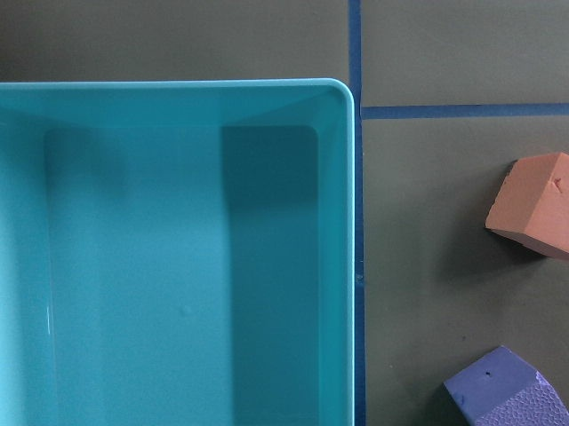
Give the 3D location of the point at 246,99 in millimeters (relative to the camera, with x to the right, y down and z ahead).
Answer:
(-24, -74, 263)

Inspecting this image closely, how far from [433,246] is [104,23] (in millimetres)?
319

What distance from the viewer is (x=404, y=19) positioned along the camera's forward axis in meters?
0.329

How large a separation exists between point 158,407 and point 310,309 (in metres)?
0.152

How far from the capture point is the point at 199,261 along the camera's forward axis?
0.338 meters

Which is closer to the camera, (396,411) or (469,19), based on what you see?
(469,19)

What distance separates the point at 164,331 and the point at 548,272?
1.062 feet

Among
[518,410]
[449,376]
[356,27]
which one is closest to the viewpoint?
[518,410]

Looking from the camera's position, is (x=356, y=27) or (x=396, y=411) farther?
(x=396, y=411)

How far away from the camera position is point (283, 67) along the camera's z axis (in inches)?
12.98

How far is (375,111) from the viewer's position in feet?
1.096

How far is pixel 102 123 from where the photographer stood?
31.8cm

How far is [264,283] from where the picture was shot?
0.340 meters

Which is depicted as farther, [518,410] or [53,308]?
[53,308]

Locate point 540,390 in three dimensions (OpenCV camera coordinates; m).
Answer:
(0.181, 0.125, 0.291)

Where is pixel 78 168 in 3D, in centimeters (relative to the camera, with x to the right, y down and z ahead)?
(-16.5, -3.8, 33.1)

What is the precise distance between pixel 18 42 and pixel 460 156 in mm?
365

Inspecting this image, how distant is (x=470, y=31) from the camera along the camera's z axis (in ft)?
1.083

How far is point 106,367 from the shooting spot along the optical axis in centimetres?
34.2

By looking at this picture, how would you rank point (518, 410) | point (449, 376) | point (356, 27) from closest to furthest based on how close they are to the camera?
1. point (518, 410)
2. point (356, 27)
3. point (449, 376)

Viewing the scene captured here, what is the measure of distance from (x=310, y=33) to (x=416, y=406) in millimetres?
322

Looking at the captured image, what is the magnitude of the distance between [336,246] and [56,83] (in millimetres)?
196

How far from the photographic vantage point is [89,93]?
0.797ft
